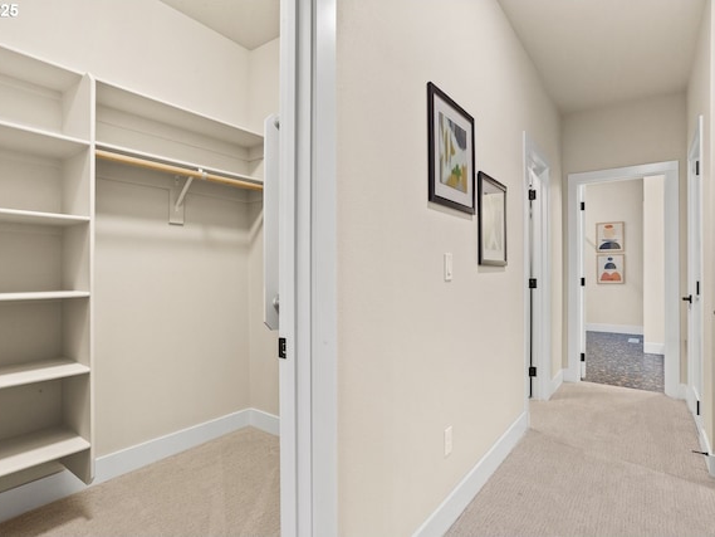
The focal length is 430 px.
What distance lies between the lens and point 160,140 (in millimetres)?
2626

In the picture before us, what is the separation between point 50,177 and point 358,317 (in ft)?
5.95

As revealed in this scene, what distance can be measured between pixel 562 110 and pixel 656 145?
917mm

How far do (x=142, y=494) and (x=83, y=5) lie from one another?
2525 mm

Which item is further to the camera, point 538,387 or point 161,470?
point 538,387

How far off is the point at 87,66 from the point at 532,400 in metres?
4.00

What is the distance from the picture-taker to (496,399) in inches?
98.5

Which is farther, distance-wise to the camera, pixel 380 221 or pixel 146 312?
pixel 146 312

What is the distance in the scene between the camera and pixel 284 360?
4.03 feet

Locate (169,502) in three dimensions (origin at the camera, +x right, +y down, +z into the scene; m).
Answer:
(-0.91, 1.13, 2.10)

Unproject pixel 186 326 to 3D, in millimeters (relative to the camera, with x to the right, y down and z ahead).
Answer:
(-1095, 371, 2773)

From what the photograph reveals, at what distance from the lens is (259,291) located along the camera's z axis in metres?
3.06

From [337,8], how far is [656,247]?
6.41m

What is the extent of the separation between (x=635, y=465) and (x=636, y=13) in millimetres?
2766

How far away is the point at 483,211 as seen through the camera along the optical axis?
2280 mm

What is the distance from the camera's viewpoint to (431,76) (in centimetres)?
181

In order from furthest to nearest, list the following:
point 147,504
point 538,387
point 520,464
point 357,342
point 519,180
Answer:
point 538,387 → point 519,180 → point 520,464 → point 147,504 → point 357,342

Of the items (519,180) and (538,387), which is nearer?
(519,180)

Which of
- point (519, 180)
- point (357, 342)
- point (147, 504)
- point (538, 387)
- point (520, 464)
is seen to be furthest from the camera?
point (538, 387)

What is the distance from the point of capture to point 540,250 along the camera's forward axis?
385cm

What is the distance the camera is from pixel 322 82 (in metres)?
1.22

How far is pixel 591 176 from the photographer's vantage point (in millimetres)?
4285

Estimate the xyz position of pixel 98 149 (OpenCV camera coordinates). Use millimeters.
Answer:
(-1320, -609, 2212)
